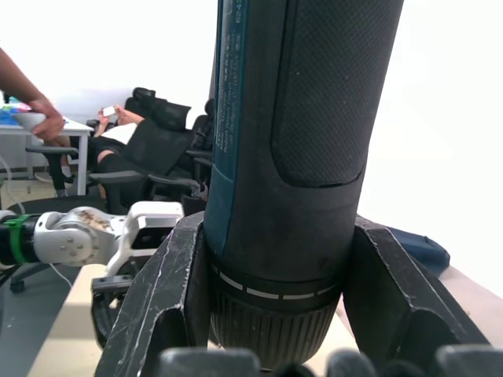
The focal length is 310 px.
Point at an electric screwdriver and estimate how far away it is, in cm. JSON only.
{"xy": [302, 63], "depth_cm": 5.6}
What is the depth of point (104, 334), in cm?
24.5
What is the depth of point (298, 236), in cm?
6.7
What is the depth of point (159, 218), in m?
0.281
